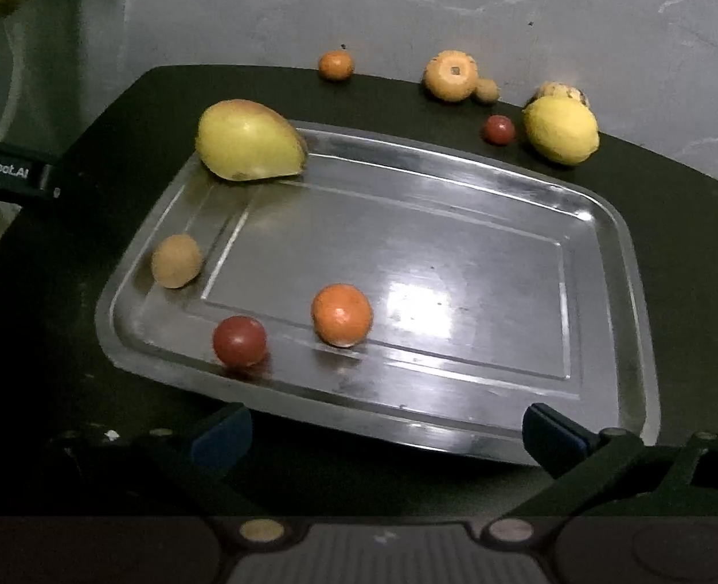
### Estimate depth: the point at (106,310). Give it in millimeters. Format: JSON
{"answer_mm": 194}

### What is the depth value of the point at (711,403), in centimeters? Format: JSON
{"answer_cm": 19}

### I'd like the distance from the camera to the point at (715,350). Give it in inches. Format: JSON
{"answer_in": 8}

